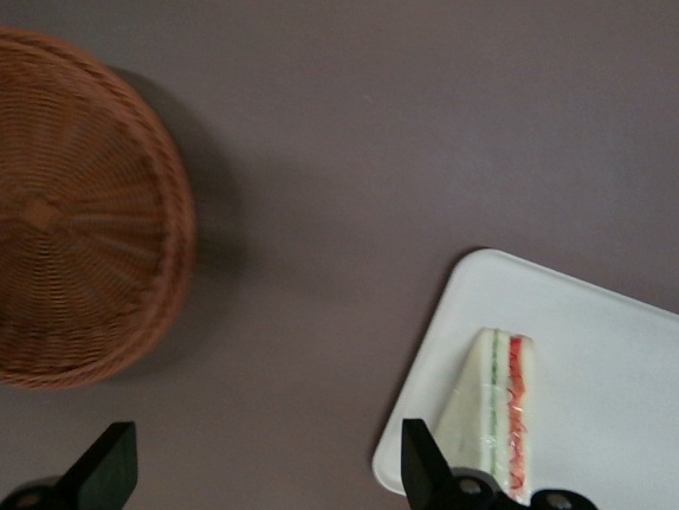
Query: how far away is the woven basket seen at (55, 204) from the camera in this shot
(a) 397 mm
(b) 198 mm
Result: (a)
Query: Is the sandwich seen at (497, 415) less than 200 mm out from the lens?
(a) No
(b) Yes
Result: (a)
Query: How much distance separates the camera from the spot at pixel (644, 8)?
(a) 371 mm
(b) 232 mm
(c) 90 mm
(d) 145 mm
Result: (a)
Query: If I'm looking through this camera, how far away is the tray seen at (616, 363)?
(a) 437 mm
(b) 717 mm
(c) 1176 mm
(d) 1929 mm
Result: (a)
Query: Check whether the distance from the camera to the spot at pixel (121, 462) is below 50 mm.
(a) No
(b) Yes
Result: (a)
Query: Tell me the distance from the viewpoint to the spot at pixel (551, 243).
(a) 414 mm
(b) 787 mm
Result: (a)
